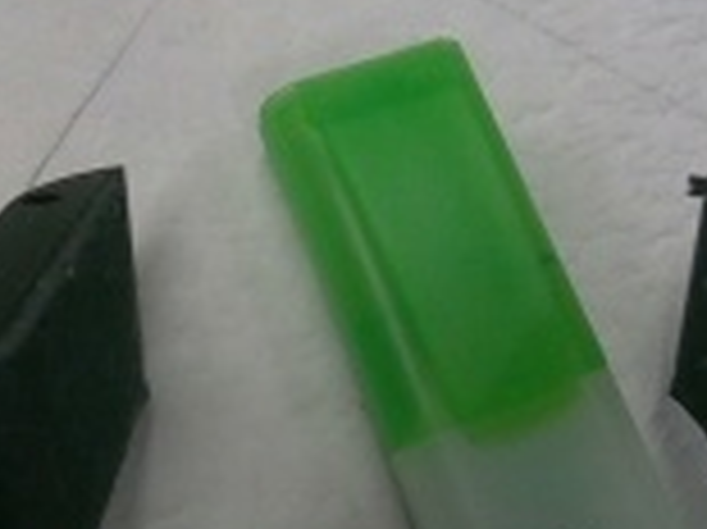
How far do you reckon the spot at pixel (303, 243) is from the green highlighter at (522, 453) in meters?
approx. 0.035m
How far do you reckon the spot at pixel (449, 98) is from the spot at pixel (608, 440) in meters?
approx. 0.038m
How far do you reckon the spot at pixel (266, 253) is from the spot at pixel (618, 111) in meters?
approx. 0.047m
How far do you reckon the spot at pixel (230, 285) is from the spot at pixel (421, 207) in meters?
approx. 0.025m
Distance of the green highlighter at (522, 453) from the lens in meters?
approx. 0.094m
